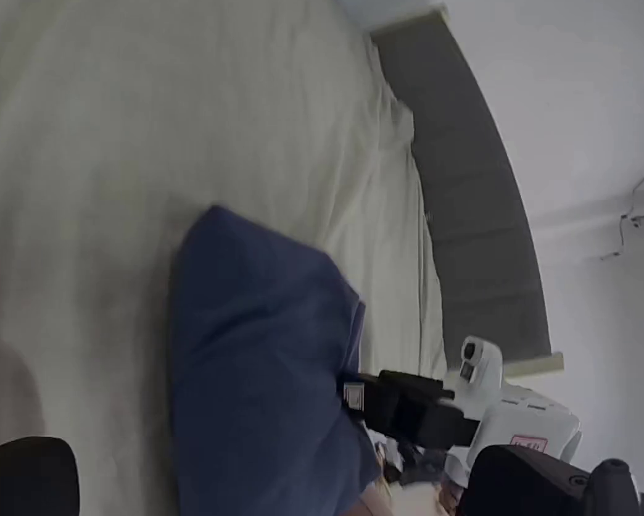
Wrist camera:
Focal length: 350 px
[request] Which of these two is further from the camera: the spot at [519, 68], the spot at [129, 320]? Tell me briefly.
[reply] The spot at [519, 68], I'd say.
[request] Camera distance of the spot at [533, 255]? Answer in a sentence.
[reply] It's roughly 77.4 cm from the lens.
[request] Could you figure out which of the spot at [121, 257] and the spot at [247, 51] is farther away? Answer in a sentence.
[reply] The farther one is the spot at [247, 51].
